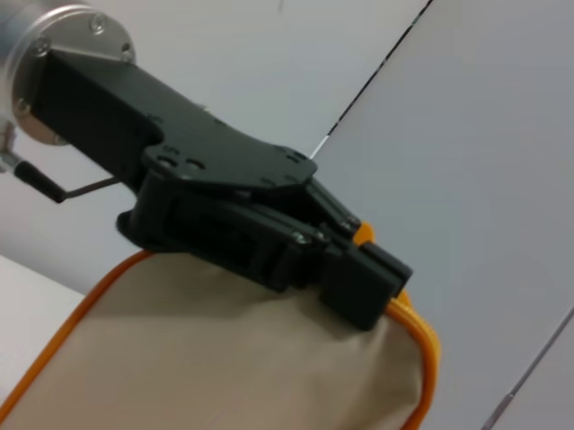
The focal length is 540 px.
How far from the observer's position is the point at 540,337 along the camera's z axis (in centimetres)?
45.6

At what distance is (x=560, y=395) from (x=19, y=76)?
436 millimetres

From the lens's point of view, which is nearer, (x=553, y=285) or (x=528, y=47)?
(x=553, y=285)

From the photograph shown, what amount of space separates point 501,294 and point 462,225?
0.271 feet

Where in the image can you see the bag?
[225, 359]

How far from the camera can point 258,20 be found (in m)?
0.627

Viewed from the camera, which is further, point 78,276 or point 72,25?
point 78,276

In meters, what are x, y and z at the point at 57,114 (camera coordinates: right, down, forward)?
(-0.076, -0.033, 0.183)

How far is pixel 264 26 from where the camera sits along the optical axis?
24.90 inches

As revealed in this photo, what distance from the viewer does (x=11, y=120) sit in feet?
0.616

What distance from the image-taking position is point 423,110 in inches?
25.12

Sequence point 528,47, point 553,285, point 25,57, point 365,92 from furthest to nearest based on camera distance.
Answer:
point 365,92 > point 528,47 > point 553,285 > point 25,57

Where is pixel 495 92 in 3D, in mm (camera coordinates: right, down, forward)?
(223, -132, 584)

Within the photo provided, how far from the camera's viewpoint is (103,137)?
17.4 cm

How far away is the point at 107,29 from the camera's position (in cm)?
20.1

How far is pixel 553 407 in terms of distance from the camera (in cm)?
43.0

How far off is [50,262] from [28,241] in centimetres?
3.6

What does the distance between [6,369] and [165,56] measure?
348 millimetres
